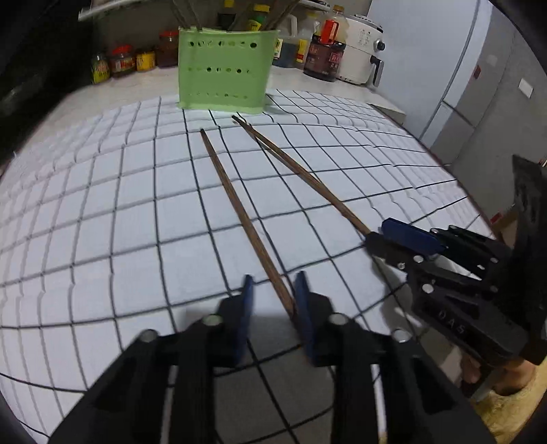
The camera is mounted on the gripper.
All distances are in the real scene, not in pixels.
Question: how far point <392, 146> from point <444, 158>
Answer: Point <392, 146> and point <444, 158> are 49 centimeters apart.

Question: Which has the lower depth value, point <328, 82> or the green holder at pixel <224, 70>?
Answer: Between point <328, 82> and the green holder at pixel <224, 70>, the one more in the foreground is the green holder at pixel <224, 70>.

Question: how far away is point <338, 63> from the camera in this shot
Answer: The camera depth at point <338, 63> is 50 centimeters.

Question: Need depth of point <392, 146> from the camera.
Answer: From the lens, point <392, 146> is about 32 centimeters away.

